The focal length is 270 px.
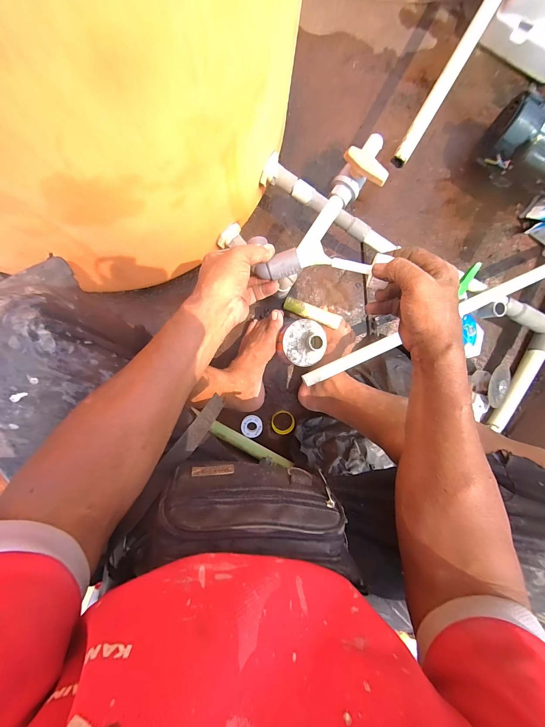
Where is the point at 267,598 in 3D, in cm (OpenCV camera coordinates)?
(-0.3, 16.4, 19.1)

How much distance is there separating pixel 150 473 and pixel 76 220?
0.295 meters

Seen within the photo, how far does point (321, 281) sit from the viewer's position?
0.671 m

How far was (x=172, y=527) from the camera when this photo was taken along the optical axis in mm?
240

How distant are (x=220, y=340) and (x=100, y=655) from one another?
260 mm

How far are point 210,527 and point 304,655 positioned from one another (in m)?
0.107

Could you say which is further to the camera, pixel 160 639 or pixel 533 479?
pixel 533 479

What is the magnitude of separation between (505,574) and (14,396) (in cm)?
46.0

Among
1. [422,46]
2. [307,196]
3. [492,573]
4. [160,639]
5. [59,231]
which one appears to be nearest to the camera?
[160,639]

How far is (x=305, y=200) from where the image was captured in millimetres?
534

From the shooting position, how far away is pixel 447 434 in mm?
281

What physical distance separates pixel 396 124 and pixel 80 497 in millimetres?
917

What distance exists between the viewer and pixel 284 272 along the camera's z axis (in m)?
0.374

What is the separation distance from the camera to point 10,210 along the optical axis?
0.263 metres

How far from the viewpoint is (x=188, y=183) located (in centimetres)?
35.2

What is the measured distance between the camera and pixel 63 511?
0.711 ft

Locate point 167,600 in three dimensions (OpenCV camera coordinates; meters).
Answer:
(-0.066, 0.149, 0.173)

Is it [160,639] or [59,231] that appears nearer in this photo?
[160,639]

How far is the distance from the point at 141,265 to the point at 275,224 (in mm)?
333

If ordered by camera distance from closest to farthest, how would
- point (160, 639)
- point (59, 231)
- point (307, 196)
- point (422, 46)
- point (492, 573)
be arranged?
point (160, 639) → point (492, 573) → point (59, 231) → point (307, 196) → point (422, 46)

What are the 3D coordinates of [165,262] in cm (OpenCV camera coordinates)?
(-20.1, -19.1, 51.7)

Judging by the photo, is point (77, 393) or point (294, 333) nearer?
point (77, 393)

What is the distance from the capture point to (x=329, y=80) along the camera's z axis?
2.071 feet
